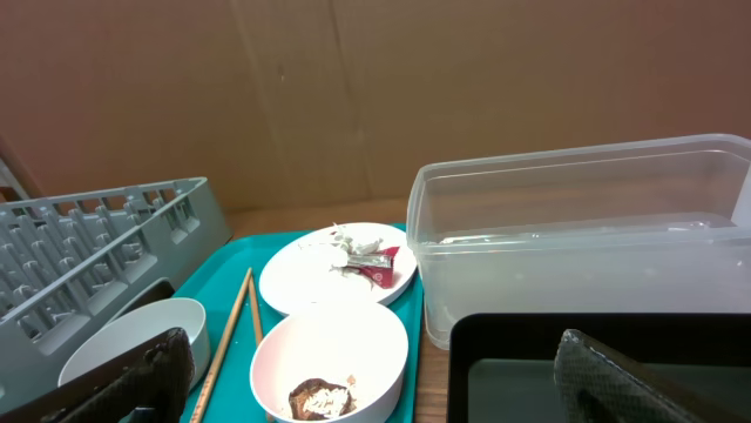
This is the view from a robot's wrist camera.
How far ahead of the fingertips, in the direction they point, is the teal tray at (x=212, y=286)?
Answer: Approximately 13.0 inches
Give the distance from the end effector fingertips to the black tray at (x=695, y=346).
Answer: Approximately 11.3 inches
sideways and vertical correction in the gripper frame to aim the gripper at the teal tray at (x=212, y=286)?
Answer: 8.1 inches left, 8.7 inches down
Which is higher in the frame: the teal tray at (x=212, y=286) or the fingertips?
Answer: The teal tray at (x=212, y=286)
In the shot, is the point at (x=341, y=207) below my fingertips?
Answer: No
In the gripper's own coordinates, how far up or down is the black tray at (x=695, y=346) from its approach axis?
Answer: 4.9 inches down
